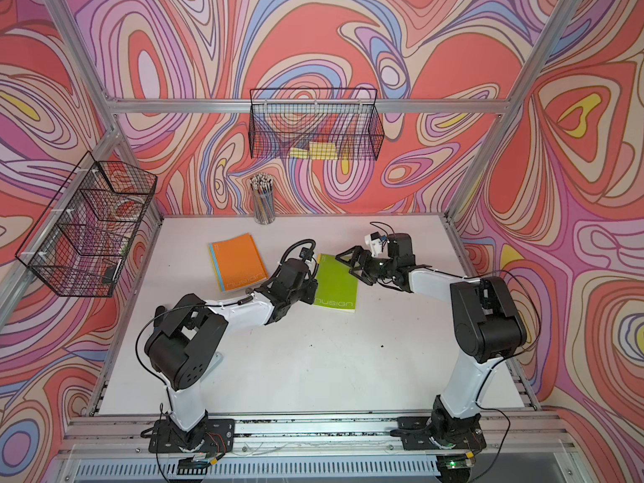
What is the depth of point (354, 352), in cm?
88.4
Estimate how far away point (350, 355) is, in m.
0.88
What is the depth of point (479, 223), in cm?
109.3
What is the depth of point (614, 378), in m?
0.64
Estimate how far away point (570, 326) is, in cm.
73.8
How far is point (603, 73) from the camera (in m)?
0.66
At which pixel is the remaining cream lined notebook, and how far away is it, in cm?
(237, 262), 105.5 cm
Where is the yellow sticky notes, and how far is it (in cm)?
(324, 151), 84.1 cm
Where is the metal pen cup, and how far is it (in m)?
(264, 192), 1.089 m
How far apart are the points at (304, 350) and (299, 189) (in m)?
0.59
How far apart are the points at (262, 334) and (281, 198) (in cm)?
53.6
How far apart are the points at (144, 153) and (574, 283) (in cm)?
126.9
